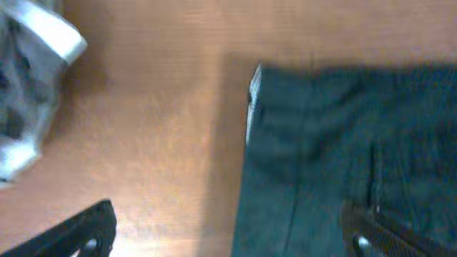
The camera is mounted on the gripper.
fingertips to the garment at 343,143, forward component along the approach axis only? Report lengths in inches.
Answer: Close to 4 in.
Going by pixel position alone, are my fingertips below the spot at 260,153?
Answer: Yes.
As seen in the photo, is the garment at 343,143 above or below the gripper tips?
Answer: The garment at 343,143 appears above the gripper tips in the photo.
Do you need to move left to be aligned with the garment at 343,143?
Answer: No
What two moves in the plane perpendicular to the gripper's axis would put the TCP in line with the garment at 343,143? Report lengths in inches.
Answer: The gripper should go 4 in right and 1 in down.
